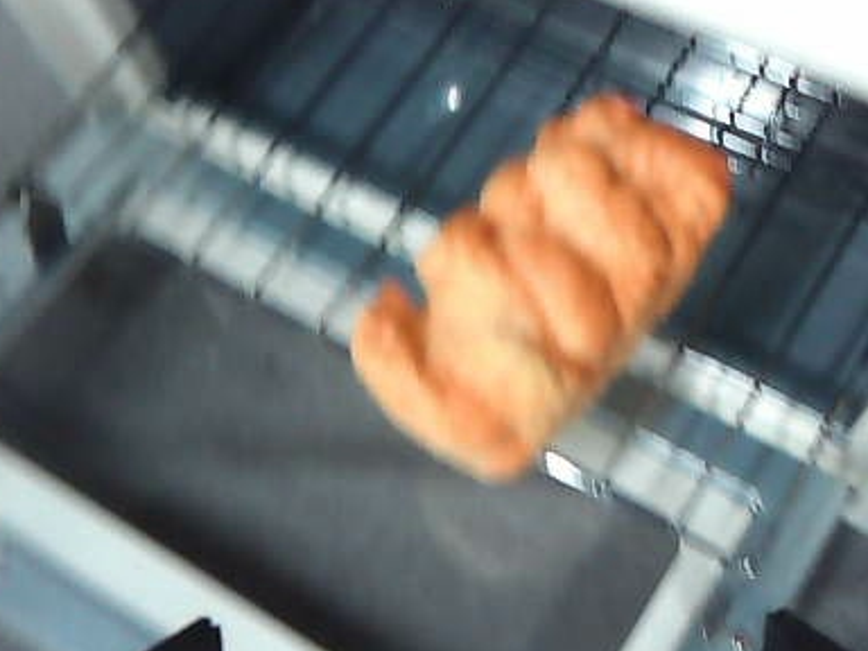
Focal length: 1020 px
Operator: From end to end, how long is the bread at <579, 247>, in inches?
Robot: 3.9in
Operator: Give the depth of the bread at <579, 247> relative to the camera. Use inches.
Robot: 9.8in
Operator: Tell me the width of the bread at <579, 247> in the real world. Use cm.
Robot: 5.4cm
